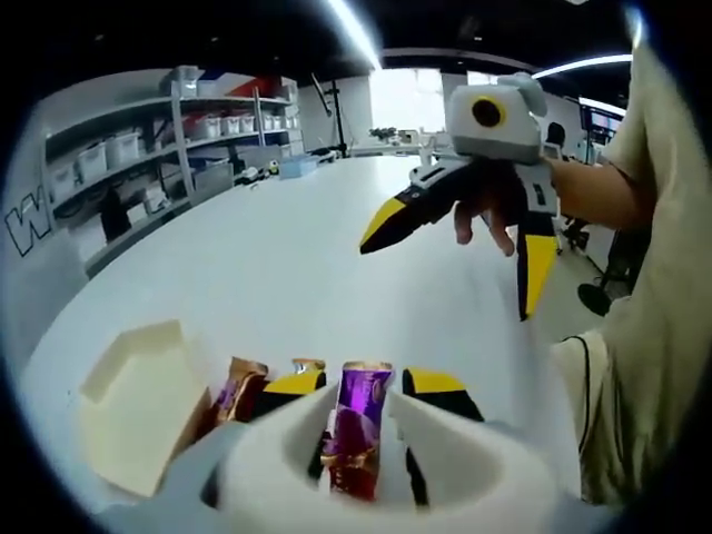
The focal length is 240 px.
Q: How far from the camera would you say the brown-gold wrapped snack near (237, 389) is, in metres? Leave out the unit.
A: 0.147
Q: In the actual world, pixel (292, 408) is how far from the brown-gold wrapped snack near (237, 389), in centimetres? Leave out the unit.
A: 11.3
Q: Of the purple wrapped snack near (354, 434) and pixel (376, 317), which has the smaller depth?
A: purple wrapped snack near (354, 434)
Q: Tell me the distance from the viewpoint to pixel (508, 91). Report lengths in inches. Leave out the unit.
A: 4.0
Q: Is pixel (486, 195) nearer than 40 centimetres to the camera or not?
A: yes
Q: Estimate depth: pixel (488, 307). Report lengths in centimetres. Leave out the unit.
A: 22.2
